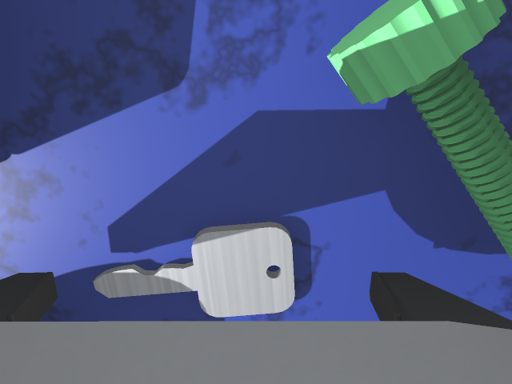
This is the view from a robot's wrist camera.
**What forward distance along the gripper's pointing direction separates the fingertips from the key (mm)? A rough figure will do. Digits only.**
9

**How far should I advance the hand so its fingertips are level with pixel (x=100, y=82) (mm)? A rough figure will do. Digits only.**
12

**In the wrist camera image, does the gripper need to move up or down to point straight at the bolt?**
up

**If the hand keeps moving straight where it points, how far until the fingertips are level with pixel (x=28, y=112) (mm)? A rough figure will do. Digits only.**
12

**In the picture from the camera on the wrist, what's the up/down difference between pixel (x=501, y=108) and the gripper's direction line (mm)? A rough figure will do. Digits only. Count down as positive.**
-40

